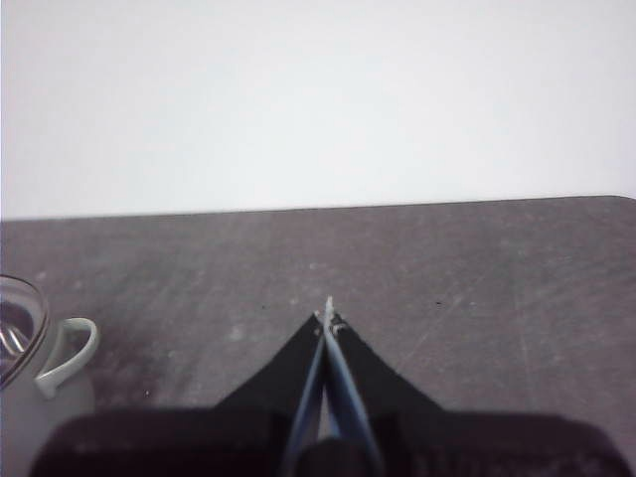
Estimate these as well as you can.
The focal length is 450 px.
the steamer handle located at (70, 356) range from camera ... 378 millimetres.
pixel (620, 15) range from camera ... 641 millimetres.
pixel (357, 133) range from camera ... 761 millimetres.
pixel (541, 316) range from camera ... 523 millimetres.
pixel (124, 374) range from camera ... 499 millimetres.
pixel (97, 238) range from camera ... 781 millimetres.
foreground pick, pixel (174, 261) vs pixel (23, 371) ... Pixel (23, 371).
